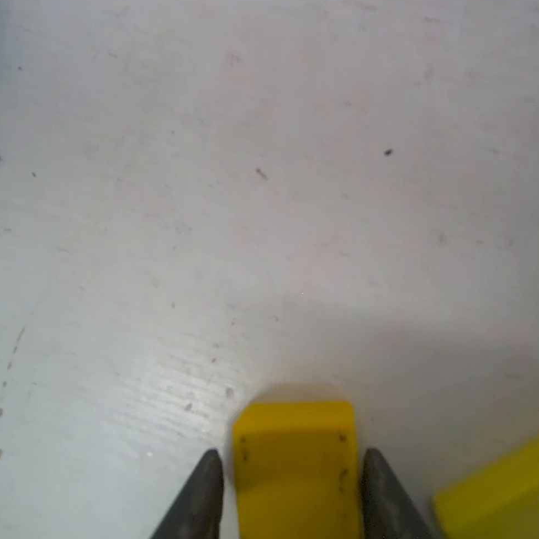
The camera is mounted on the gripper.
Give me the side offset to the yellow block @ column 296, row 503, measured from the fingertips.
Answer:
Right by 2 mm
